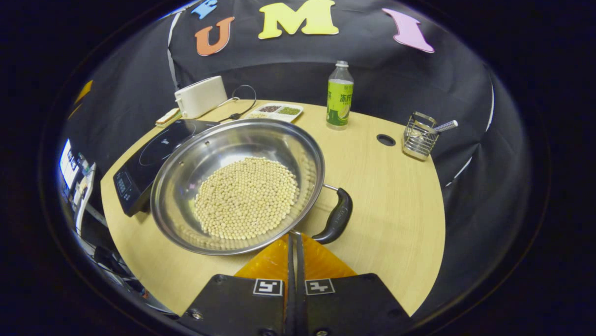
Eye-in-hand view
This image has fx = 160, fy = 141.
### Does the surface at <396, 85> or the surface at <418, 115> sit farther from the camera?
the surface at <396, 85>

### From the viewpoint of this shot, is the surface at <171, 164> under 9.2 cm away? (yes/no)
no

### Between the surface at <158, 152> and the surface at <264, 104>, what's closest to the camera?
the surface at <158, 152>

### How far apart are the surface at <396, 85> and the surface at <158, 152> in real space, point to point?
82.1 cm

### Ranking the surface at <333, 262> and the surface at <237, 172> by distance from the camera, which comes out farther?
the surface at <237, 172>

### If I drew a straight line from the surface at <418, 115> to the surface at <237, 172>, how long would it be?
46.6 cm

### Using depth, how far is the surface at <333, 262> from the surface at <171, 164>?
29.7 cm

